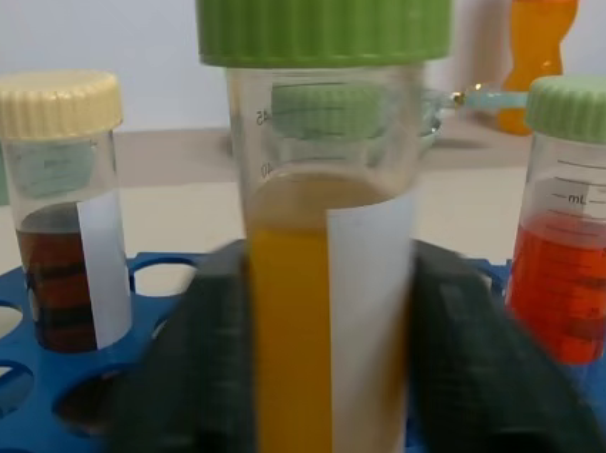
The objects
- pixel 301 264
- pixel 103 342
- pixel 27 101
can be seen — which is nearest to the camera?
pixel 301 264

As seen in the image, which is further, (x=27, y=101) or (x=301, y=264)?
(x=27, y=101)

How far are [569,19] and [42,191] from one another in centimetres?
55.8

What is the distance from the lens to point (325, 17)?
0.063 metres

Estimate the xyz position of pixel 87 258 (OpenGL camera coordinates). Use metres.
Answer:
(-0.058, -0.009, -0.150)

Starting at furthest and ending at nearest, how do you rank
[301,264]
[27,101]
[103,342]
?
[103,342] → [27,101] → [301,264]

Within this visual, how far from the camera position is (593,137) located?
0.446 ft

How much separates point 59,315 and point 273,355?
95 millimetres

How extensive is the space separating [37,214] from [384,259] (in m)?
0.105

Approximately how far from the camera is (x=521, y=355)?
67mm

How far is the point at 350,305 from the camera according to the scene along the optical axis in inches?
3.08

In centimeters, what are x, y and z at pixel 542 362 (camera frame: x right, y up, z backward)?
(2.7, -1.6, -6.7)

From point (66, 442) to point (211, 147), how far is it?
0.409 metres

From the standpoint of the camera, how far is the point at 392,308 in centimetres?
8.1

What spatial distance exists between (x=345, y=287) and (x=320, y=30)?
0.033 m

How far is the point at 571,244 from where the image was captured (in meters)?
0.150

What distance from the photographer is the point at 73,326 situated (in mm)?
155

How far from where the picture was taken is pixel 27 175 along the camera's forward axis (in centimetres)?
13.9

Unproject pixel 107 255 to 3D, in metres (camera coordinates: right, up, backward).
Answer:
(-0.054, -0.008, -0.154)

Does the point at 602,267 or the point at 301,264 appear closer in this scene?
the point at 301,264

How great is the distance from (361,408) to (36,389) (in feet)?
0.315

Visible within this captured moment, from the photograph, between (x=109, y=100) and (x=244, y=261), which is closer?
(x=244, y=261)

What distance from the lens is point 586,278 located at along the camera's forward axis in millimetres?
151
